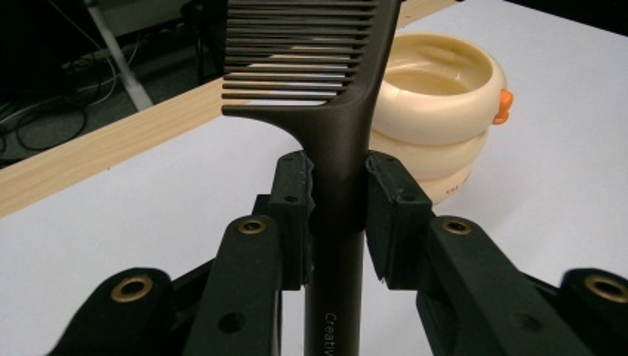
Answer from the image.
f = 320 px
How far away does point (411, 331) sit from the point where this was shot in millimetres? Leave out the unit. 193
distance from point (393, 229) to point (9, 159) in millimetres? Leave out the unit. 1649
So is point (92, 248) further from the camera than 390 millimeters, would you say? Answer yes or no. no
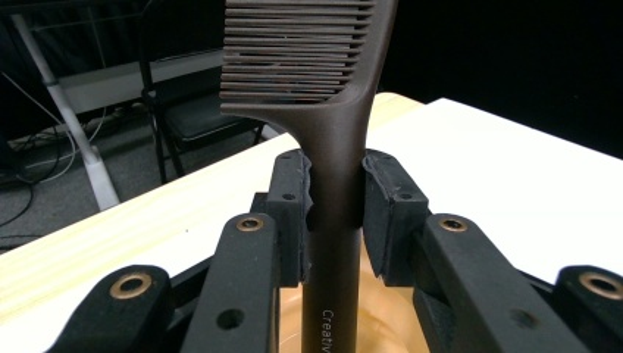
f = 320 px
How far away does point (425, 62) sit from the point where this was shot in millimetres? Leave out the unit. 1162
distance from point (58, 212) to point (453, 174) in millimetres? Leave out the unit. 1400
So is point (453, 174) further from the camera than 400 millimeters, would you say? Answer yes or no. no
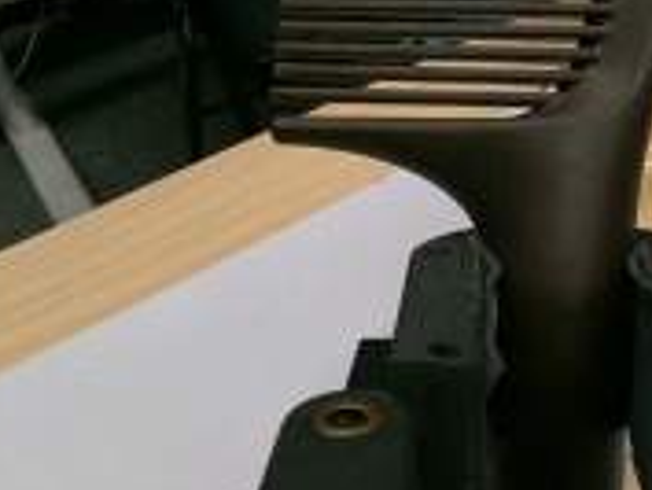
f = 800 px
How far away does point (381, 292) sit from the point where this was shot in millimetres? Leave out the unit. 317
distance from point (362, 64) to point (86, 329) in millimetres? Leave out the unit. 251
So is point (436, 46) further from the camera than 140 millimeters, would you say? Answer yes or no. no
